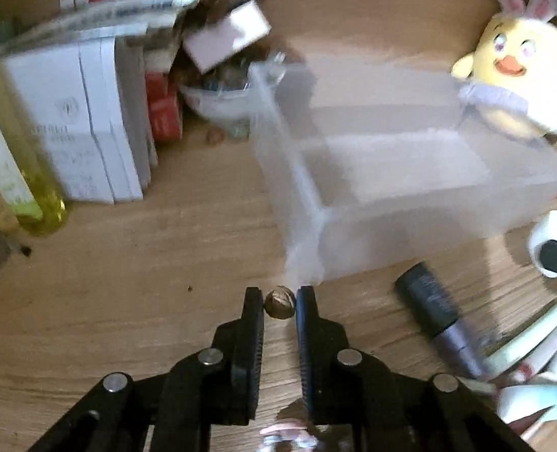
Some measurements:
camera-to-point at x=356, y=326 distance:
18.0 centimetres
the point at x=55, y=175 depth:
20.6 centimetres
closest between the point at x=128, y=269 and the point at x=413, y=21:
the point at x=128, y=269
the point at x=233, y=143 camera depth:
28.5 centimetres
distance from the point at x=413, y=21 to the point at x=494, y=138:
18.6 centimetres
the point at x=494, y=138 depth estimate:
27.0 centimetres
the point at x=504, y=92 depth value:
27.2 centimetres
